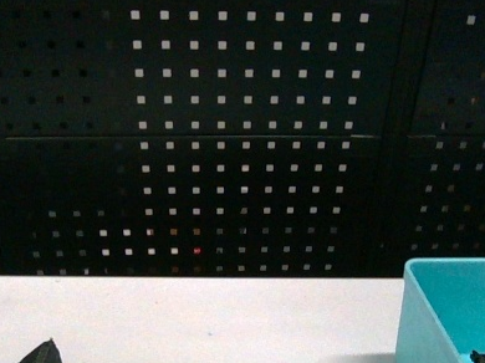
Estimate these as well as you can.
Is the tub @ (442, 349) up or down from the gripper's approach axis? The gripper should go down.
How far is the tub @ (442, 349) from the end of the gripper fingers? Estimated at 28.2 cm.
